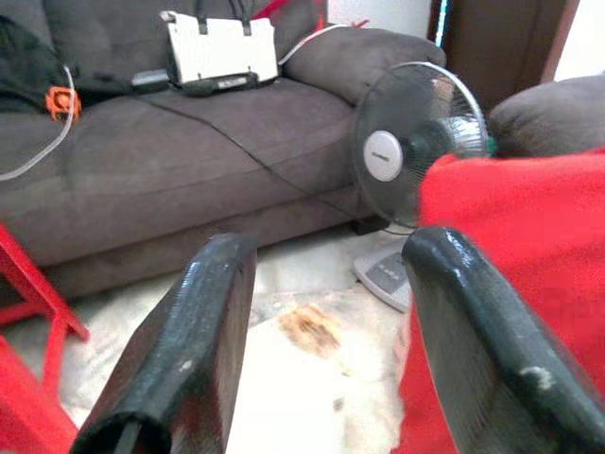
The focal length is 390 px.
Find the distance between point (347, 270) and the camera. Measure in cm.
Approximately 108.3cm.

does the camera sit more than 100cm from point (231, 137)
No.

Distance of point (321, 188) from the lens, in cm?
The depth is 97.9cm.

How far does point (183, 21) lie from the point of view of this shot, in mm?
Looks like 1028mm.

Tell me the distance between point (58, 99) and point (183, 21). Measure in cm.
38.1cm

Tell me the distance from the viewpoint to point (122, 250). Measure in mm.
I'd say 876mm.

